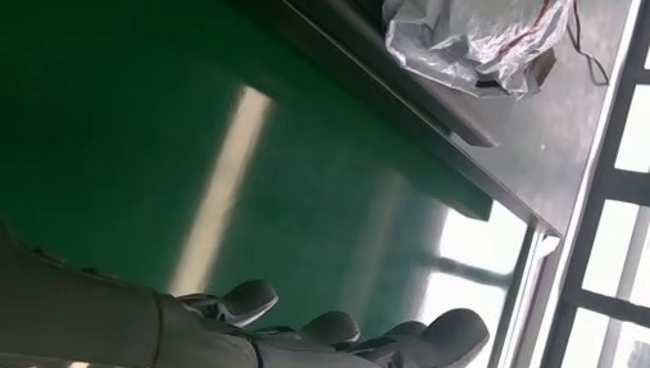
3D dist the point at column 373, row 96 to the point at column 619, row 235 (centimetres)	174.6
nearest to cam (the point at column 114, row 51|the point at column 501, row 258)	point at column 114, row 51
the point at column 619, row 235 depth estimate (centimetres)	181.9
